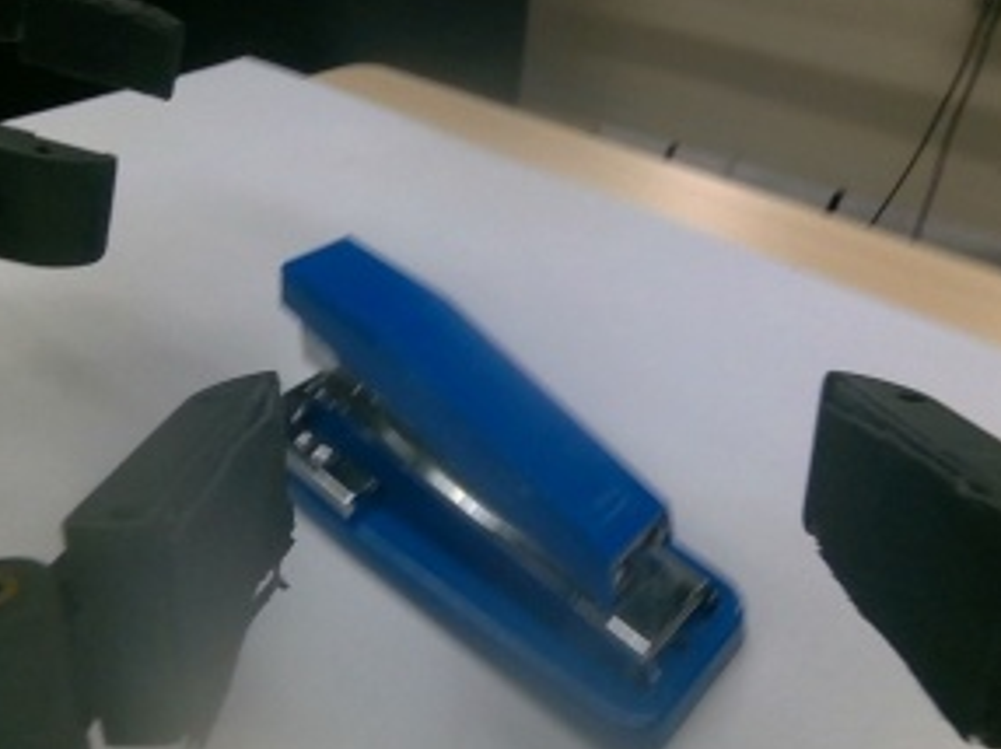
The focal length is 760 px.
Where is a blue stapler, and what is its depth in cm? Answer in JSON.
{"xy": [456, 481], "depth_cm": 18.0}
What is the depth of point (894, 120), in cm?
121.0
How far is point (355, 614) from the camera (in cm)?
17.9
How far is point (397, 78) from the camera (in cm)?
55.1
